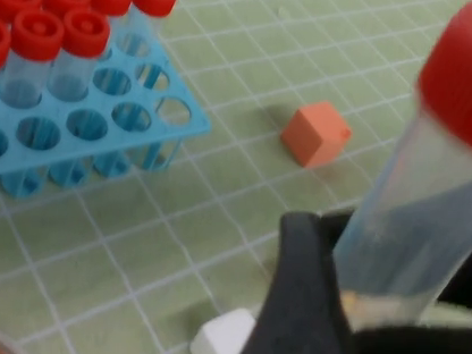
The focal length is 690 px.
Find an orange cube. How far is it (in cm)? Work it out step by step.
Location: (314, 134)
Endpoints: (291, 154), (339, 115)
Apparent span = sqrt((339 - 291)^2 + (154 - 115)^2) = 62 px
Real span: about 4.8 cm
Distance from the camera = focal length * real span / apparent span = 690 * 4.8 / 62 = 53.4 cm
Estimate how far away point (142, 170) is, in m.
0.464
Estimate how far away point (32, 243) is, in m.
0.396
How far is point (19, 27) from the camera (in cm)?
36.4
